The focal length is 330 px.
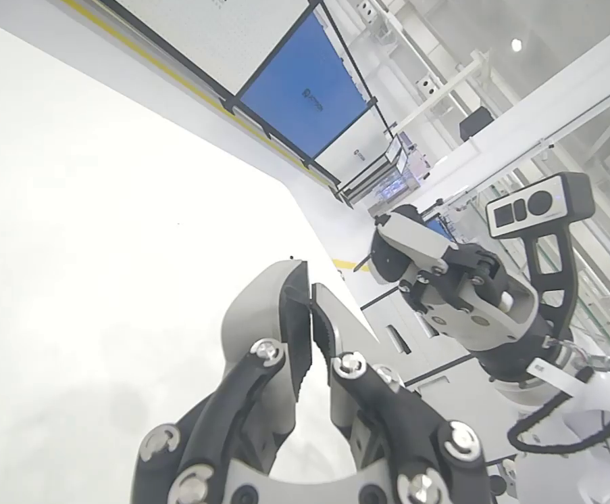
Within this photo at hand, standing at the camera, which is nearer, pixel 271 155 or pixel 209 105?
pixel 209 105

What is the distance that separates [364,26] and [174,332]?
5.42m

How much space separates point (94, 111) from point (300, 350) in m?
0.41

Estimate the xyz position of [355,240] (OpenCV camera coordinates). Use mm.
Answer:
(588, -122, 3580)

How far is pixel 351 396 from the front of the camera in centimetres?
8.1

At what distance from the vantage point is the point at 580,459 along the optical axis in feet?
0.68

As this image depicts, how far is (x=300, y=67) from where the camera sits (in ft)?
8.05

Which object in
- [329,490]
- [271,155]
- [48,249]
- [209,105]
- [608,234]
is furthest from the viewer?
[608,234]

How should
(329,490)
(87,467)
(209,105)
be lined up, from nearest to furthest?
(329,490) → (87,467) → (209,105)

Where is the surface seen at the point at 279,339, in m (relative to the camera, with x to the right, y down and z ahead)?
(-0.009, 0.030, 0.103)

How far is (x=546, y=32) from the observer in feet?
10.58

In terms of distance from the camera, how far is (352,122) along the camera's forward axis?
3230mm

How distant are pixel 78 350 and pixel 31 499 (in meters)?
0.09

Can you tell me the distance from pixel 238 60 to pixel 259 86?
0.904 feet

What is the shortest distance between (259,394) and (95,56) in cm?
188.9

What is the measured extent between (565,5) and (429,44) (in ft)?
6.01

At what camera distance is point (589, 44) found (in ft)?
9.50

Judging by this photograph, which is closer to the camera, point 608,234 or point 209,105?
point 209,105

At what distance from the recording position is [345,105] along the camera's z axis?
9.898ft

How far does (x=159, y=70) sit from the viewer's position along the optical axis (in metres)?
1.86

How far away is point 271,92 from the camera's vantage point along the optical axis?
8.287ft

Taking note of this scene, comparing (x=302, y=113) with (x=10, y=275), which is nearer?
(x=10, y=275)

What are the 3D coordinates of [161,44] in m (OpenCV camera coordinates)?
(-0.833, -1.200, 1.890)
